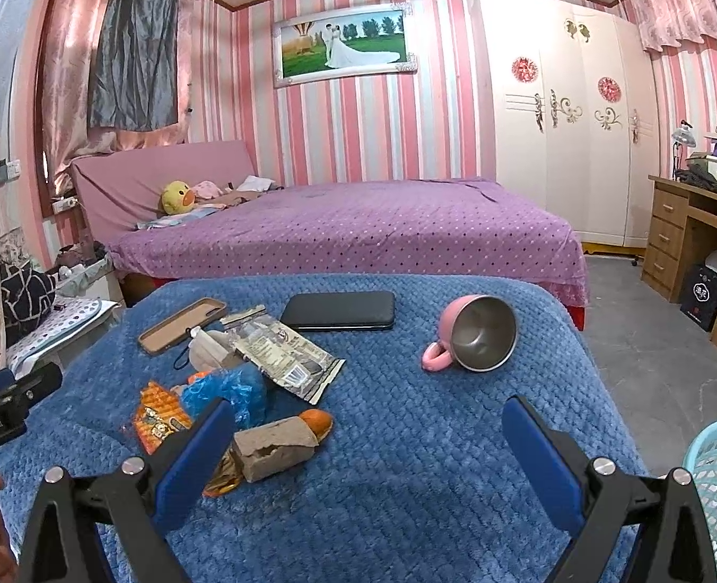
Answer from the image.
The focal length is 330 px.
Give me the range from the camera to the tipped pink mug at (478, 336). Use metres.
0.341
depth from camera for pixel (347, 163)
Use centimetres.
286.0
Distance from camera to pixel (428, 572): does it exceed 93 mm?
Yep
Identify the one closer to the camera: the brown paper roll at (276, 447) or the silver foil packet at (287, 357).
brown paper roll
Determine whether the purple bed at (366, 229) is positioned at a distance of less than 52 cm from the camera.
Nope
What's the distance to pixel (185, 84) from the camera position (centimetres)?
181.0
